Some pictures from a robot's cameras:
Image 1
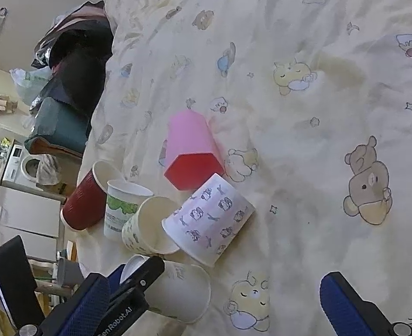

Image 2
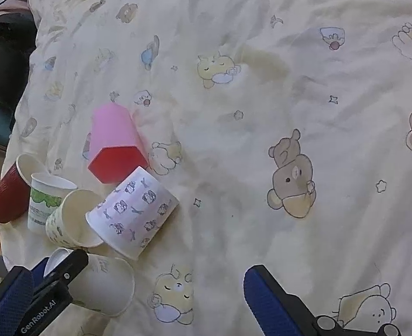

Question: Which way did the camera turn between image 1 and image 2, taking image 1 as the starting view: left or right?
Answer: right

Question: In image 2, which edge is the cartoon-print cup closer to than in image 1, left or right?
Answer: left

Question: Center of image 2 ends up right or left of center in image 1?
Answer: right

